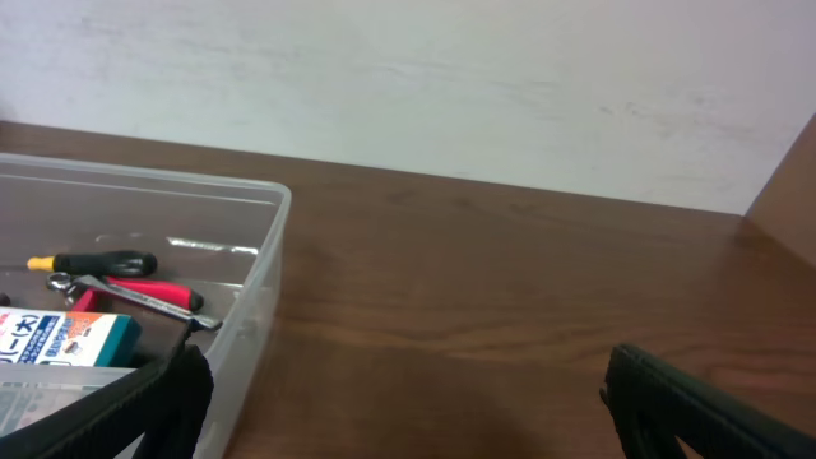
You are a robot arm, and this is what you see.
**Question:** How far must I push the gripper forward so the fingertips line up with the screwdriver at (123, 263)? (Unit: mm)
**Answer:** 208mm

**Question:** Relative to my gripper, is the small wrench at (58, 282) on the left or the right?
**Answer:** Left

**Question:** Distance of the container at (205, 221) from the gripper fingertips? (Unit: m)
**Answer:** 0.284m

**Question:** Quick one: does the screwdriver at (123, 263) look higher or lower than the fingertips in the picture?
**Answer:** Higher

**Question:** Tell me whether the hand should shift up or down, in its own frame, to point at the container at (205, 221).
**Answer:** Down

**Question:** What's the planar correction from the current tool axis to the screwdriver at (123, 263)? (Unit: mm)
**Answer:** Left 222mm, down 88mm

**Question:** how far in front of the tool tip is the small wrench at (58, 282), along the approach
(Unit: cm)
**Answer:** 19.2cm

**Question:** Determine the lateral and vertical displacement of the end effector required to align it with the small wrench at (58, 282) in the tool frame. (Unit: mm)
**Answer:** Left 264mm, down 96mm

